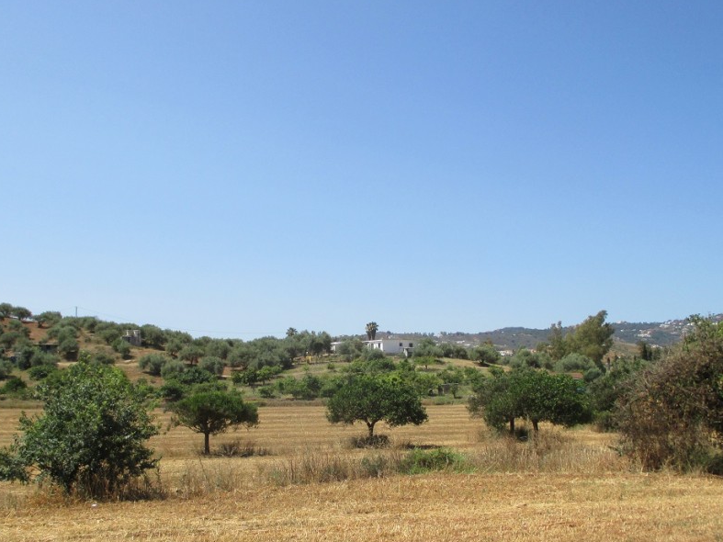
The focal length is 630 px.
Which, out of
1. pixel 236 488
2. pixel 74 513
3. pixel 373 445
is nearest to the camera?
pixel 74 513

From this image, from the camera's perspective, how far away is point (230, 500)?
44.4ft

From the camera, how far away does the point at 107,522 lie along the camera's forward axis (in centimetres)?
1126

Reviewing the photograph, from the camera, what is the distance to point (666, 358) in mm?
17899

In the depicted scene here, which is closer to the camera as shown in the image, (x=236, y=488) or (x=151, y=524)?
(x=151, y=524)

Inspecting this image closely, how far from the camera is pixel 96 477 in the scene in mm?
14068

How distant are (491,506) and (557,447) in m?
7.18

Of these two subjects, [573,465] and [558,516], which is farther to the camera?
[573,465]

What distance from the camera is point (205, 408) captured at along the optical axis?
3337 centimetres

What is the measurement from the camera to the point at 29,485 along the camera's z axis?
1568 centimetres

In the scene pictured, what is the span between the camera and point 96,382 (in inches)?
591

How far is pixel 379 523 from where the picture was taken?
10920mm

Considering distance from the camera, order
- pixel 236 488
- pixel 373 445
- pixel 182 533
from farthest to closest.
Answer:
pixel 373 445, pixel 236 488, pixel 182 533

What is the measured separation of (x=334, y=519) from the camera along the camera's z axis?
11325 millimetres

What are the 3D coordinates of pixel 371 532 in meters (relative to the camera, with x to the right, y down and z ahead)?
(0.16, 4.28, 10.22)

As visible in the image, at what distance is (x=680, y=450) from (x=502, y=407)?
1826cm

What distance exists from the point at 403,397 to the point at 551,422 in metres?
8.34

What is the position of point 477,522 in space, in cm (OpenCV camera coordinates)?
(201, 437, 1088)

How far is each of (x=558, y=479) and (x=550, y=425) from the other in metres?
27.9

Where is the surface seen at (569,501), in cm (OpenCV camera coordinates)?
(429, 476, 1299)

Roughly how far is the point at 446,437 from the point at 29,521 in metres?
28.9

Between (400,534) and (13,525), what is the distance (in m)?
6.87

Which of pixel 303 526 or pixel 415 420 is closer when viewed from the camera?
pixel 303 526
